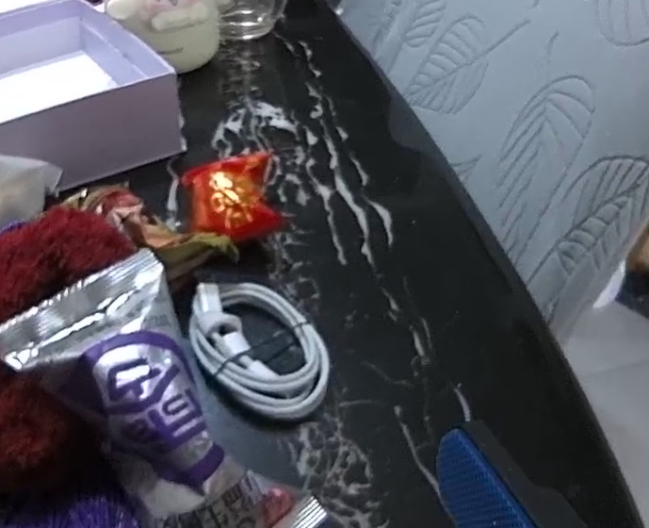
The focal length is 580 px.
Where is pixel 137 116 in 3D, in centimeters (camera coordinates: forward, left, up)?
(33.5, 11.3, 9.1)

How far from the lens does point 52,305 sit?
0.177 metres

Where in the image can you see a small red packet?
(232, 194)

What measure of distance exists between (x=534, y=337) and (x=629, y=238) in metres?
0.155

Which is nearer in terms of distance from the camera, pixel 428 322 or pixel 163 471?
pixel 163 471

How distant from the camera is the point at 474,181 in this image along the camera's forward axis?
48.7 cm

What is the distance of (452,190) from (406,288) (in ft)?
0.326

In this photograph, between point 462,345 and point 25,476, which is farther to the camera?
point 462,345

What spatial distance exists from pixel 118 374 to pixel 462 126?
421 millimetres

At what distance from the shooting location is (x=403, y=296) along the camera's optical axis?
0.292 meters

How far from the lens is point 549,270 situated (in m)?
0.414

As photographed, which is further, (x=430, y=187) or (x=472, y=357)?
(x=430, y=187)

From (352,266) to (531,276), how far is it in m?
0.190

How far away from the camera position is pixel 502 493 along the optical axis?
0.292 feet

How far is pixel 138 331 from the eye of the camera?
0.180m

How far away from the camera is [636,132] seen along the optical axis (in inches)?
13.84

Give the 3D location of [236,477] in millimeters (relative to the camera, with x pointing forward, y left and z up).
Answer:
(170, 25, -66)

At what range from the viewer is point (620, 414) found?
1.135 meters

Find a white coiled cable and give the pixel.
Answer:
(260, 354)
